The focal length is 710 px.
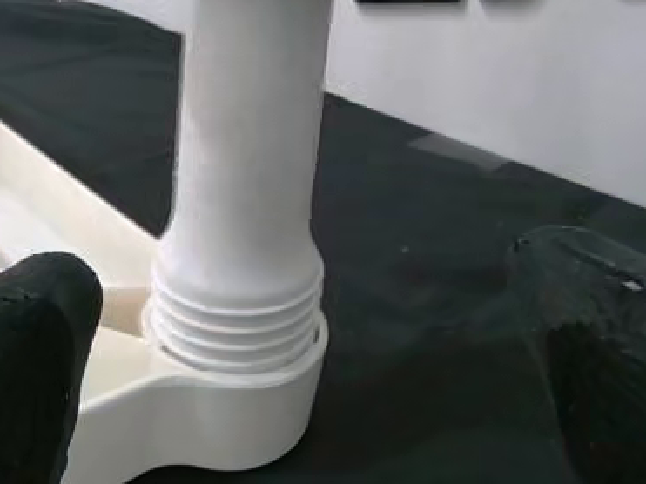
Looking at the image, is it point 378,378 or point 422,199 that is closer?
point 378,378

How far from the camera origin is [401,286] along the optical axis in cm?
33.9

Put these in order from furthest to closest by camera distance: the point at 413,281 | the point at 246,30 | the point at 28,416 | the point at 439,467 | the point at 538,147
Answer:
the point at 538,147 → the point at 413,281 → the point at 439,467 → the point at 246,30 → the point at 28,416

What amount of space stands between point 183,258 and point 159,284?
0.012 meters

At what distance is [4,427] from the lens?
0.226 ft

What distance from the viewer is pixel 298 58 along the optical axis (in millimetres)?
177

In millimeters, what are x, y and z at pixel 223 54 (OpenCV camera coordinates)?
(-25, -47, 173)

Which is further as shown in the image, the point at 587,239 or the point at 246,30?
the point at 246,30

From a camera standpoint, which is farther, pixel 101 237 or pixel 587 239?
pixel 101 237

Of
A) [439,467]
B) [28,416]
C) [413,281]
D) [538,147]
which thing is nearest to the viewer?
[28,416]

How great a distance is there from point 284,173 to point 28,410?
0.419 feet

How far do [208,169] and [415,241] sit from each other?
0.685 feet

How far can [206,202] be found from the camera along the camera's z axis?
19.9cm

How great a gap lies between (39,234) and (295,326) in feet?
0.542

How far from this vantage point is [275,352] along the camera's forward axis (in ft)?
0.701

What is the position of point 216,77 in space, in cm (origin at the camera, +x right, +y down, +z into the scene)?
(-2.7, -4.2, 17.8)

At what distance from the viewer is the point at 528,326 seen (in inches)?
3.80

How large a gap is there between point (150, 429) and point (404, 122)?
38.0 centimetres

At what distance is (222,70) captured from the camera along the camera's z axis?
0.577ft

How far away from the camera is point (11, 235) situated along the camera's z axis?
0.317 m

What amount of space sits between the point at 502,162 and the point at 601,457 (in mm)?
427

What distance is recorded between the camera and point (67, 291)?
0.288ft

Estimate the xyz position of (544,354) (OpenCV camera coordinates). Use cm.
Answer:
(2.7, 1.4, 9.2)
